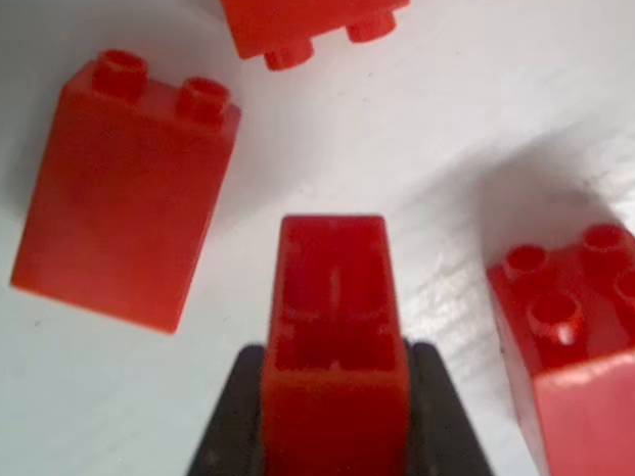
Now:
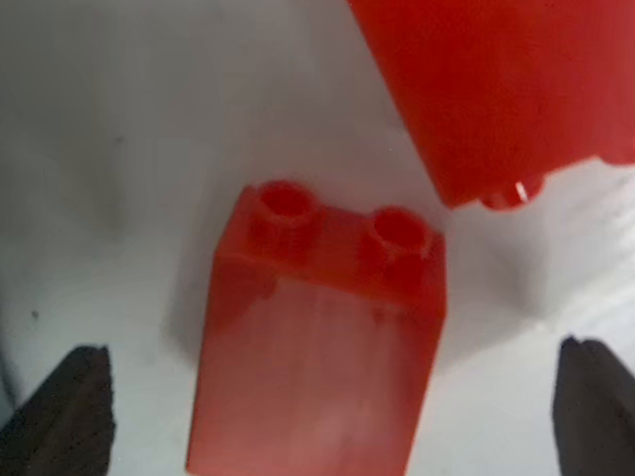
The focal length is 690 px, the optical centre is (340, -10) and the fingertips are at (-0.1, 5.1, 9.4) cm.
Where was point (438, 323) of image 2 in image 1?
[227, 150]
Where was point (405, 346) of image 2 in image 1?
[201, 173]
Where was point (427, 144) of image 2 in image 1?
[233, 10]
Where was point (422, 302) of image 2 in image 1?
[218, 142]
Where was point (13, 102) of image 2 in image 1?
out of view
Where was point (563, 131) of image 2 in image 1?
[324, 7]
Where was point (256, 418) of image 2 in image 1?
[76, 235]
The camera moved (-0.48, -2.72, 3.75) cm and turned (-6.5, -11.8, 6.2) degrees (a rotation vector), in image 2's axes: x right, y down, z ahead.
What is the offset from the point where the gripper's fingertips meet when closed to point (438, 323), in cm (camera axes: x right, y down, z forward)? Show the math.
Same point in image 1: (227, 150)
Lens distortion: small
Corrected for the turn = (227, 150) rotated by (6.5, 11.8, -6.2) degrees = (384, 71)
Shift in y = 71 - 323 = -252 px
Pixels from centre = 71 - (-10) = 81 px
Depth = (focal length * move down - pixels from centre * move ahead) / shift = (690 * (-2.72) - 81 * 3.75) / (-252) = (-1876.8 - 303.75) / (-252) = -2180.55 / (-252) = 8.7 cm
Right of the camera ~ 1.2 cm
Down from the camera ~ 3.9 cm
Offset = (right, down, depth) - fingertips = (1.2, 3.9, 8.7) - (-0.1, 5.1, 9.4) = (1.3, -1.2, -0.7) cm
If I closed now, would that point be between the fingertips? maybe
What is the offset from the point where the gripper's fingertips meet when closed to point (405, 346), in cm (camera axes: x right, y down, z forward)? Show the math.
Same point in image 1: (201, 173)
Lens distortion: small
Corrected for the turn = (201, 173) rotated by (6.5, 11.8, -6.2) degrees = (362, 95)
Shift in y = 95 - 346 = -251 px
Pixels from centre = 95 - (-10) = 105 px
Depth = (focal length * move down - pixels from centre * move ahead) / shift = (690 * (-2.72) - 105 * 3.75) / (-251) = (-1876.8 - 393.75) / (-251) = -2270.55 / (-251) = 9.0 cm
Right of the camera ~ 0.9 cm
Down from the camera ~ 4.4 cm
Offset = (right, down, depth) - fingertips = (0.9, 4.4, 9.0) - (-0.1, 5.1, 9.4) = (1.0, -0.7, -0.4) cm
If I closed now, would that point be between the fingertips? yes
